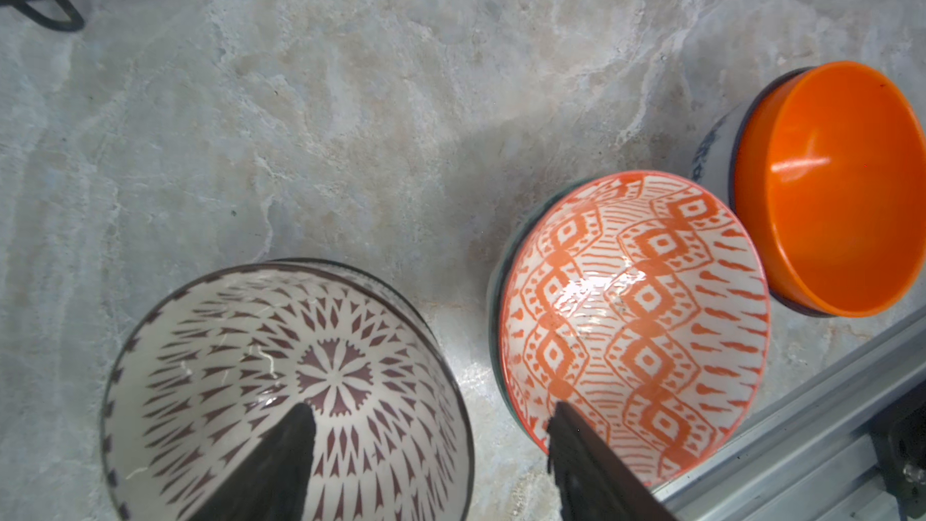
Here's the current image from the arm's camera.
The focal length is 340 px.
**Suppose the left side of the image were blacked out. Would the orange-white geometric bowl at pixel x=632, y=317 be hidden?**
No.

**If the picture stays fixed, which way must the frame move to put the plain orange bowl at pixel x=832, y=158 in the centre, left or right?**
Right.

